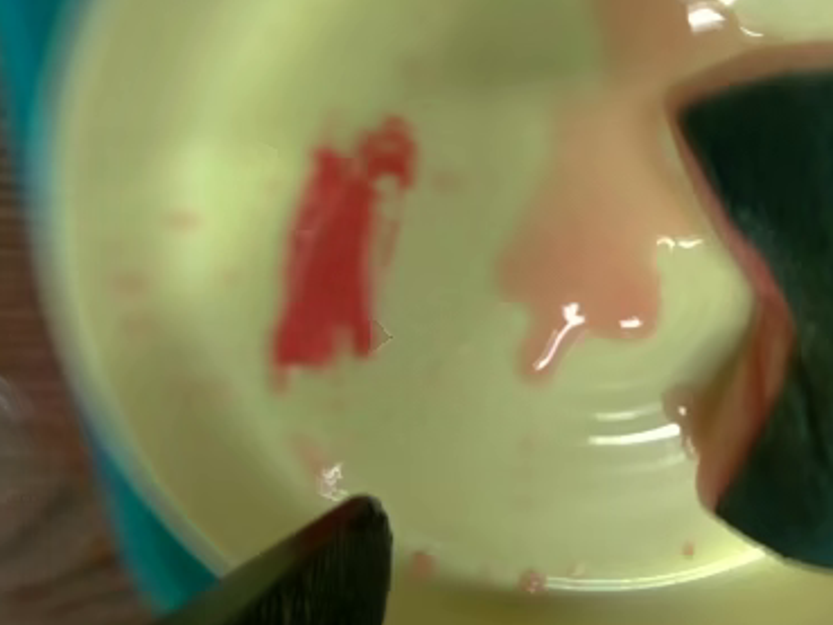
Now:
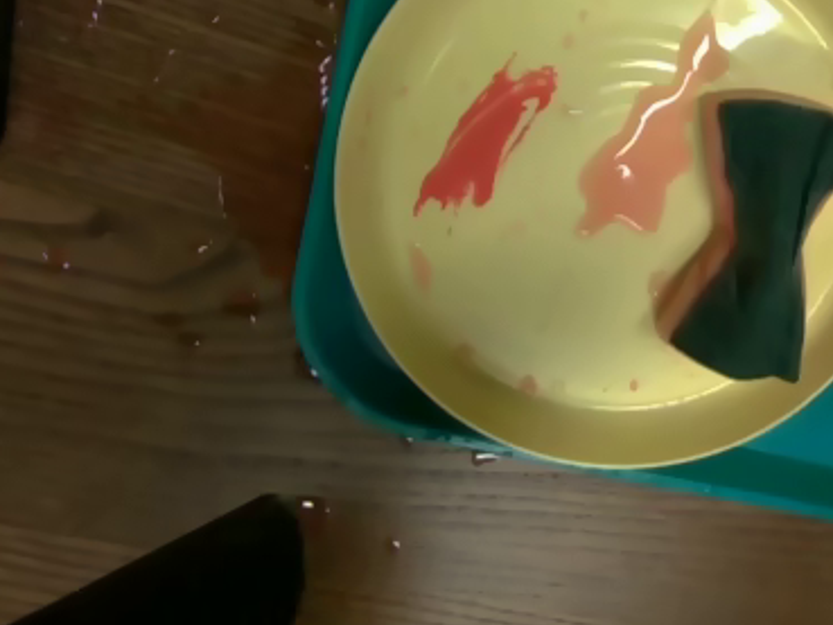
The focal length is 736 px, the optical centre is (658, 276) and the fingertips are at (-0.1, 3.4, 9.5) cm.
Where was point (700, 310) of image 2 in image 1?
[758, 454]
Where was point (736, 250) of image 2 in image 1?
[797, 343]
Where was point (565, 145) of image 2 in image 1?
[462, 233]
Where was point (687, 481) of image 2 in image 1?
out of view
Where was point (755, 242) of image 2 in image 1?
[819, 332]
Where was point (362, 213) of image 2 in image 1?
[181, 418]
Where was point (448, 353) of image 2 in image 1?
[401, 569]
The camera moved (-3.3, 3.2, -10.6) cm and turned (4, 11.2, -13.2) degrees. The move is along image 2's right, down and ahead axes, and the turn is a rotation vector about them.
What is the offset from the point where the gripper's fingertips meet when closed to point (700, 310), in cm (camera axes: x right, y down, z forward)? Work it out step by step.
In image 1: (758, 454)
Lens distortion: small
With the camera's turn undone = (758, 454) rotated by (-4, -11.2, 13.2) degrees = (565, 511)
Parallax in y = 511 - 310 = 201 px
Pixels from centre = 511 - 276 = 235 px
Depth = (focal length · move down - pixels from centre · move ahead) / parallax = (736 · 3.2 - 235 · (-10.6)) / 201 = (2355.2 - (-2491)) / 201 = 4846.2 / 201 = 24.1 cm
Right of the camera = (x - centre x) · depth / focal length = (700 - 658) · 24.1 / 736 = 1.4 cm
Down from the camera = (y - centre y) · depth / focal length = (310 - 276) · 24.1 / 736 = 1.1 cm
From the fingertips = (right, down, depth) - fingertips = (1.4, 1.1, 24.1) - (-0.1, 3.4, 9.5) = (1.5, -2.3, 14.6) cm
Between the fingers? no
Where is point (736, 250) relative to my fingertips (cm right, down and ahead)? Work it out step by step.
In image 1: (797, 343)
Lens distortion: small
With the camera's turn undone = (797, 343) rotated by (-4, -11.2, 13.2) degrees = (629, 407)
Parallax in y = 407 - 250 = 157 px
Pixels from centre = 407 - 276 = 131 px
Depth = (focal length · move down - pixels from centre · move ahead) / parallax = (736 · 3.2 - 131 · (-10.6)) / 157 = (2355.2 - (-1388.6)) / 157 = 3743.8 / 157 = 23.8 cm
Right of the camera = (x - centre x) · depth / focal length = (736 - 658) · 23.8 / 736 = 2.5 cm
Down from the camera = (y - centre y) · depth / focal length = (250 - 276) · 23.8 / 736 = -0.8 cm
From the fingertips = (right, down, depth) - fingertips = (2.5, -0.8, 23.8) - (-0.1, 3.4, 9.5) = (2.6, -4.2, 14.3) cm
Between the fingers? no
